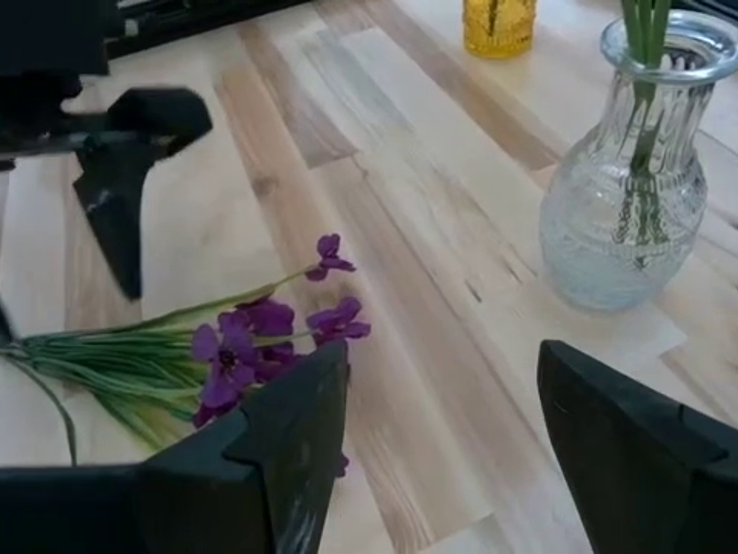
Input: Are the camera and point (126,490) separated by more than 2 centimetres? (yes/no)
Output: yes
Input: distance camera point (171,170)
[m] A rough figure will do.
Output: 0.40 metres
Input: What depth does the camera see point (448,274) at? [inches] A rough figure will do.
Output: 11 inches
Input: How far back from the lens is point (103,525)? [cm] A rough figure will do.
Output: 4 centimetres
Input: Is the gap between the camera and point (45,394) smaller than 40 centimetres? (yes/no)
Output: yes
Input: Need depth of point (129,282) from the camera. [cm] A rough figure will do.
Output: 26 centimetres
